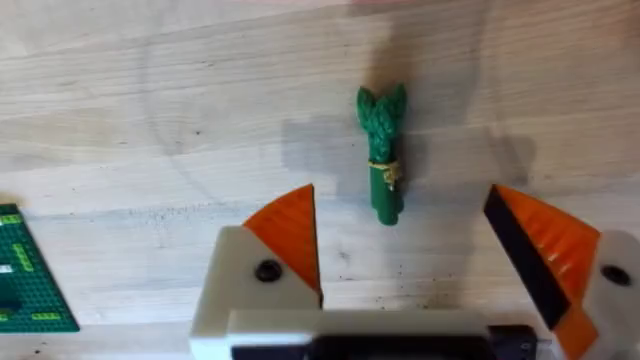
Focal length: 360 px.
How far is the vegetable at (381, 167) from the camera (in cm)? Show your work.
True size ≈ 9.6 cm
Endpoints: (381, 94), (381, 223)
Size in the image = 223 - 94 = 129 px
Distance from the camera = focal length × true size / size in the image = 360 × 9.6 / 129 = 26.8 cm
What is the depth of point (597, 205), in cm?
27.7
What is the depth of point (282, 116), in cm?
27.8
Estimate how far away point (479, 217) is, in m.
0.293
